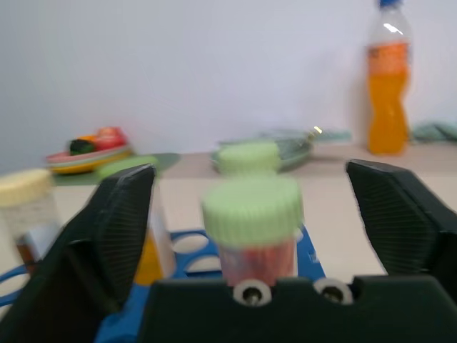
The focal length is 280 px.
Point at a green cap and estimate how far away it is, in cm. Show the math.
Pixel: (248, 211)
Edge pixels: (203, 216), (302, 206)
Span in pixels = sqrt((302 - 203)**2 + (216 - 206)**2) = 100 px
Real span ~ 3.9 cm
Depth = focal length * real span / span in pixels = 280 * 3.9 / 100 = 10.9 cm
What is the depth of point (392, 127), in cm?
46.6
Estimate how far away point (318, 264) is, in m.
0.16
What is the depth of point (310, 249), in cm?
17.2
